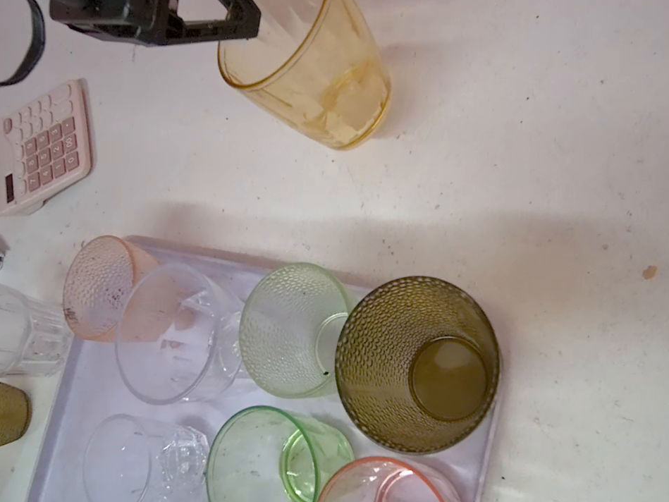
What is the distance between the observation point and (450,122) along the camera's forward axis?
354mm

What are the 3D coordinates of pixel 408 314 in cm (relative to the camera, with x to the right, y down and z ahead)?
(4.0, 3.5, 26.2)

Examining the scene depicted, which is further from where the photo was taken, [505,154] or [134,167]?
[134,167]

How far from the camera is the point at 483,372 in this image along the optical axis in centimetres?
28.7

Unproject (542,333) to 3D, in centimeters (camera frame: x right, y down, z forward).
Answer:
(12.6, 4.9, 28.8)

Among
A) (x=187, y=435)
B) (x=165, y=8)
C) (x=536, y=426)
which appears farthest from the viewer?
(x=187, y=435)

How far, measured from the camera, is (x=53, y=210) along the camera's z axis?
0.52 m

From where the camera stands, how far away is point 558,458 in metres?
0.26

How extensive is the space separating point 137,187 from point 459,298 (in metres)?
0.36

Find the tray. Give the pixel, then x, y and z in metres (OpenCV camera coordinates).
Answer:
[56,450], at (-0.261, 0.176, 0.417)

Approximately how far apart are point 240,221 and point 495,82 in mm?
219

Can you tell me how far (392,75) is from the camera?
385 mm

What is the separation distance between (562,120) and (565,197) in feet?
0.16

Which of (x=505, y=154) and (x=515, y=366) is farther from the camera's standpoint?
(x=505, y=154)

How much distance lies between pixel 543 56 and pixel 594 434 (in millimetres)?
232

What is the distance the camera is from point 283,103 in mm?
307

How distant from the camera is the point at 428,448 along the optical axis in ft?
0.66

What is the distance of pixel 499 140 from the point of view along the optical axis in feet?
1.10
